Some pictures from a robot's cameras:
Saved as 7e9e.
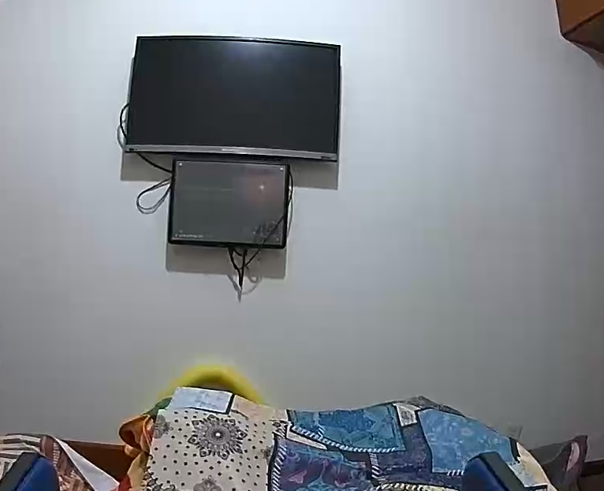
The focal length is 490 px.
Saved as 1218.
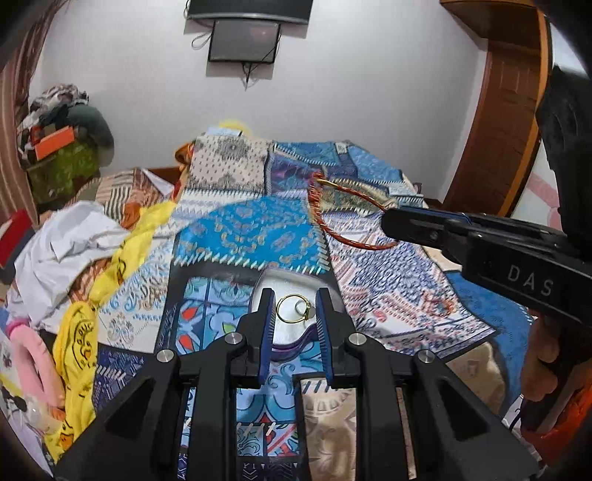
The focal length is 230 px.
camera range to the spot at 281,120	1.4 meters
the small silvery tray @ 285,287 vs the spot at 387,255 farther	the spot at 387,255
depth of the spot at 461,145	1.7 meters
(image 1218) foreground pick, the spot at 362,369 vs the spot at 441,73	the spot at 362,369
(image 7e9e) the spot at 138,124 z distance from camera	1.6 meters
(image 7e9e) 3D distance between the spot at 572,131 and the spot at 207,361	1.8 meters
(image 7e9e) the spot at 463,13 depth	1.8 meters
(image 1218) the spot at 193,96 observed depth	1.1 meters
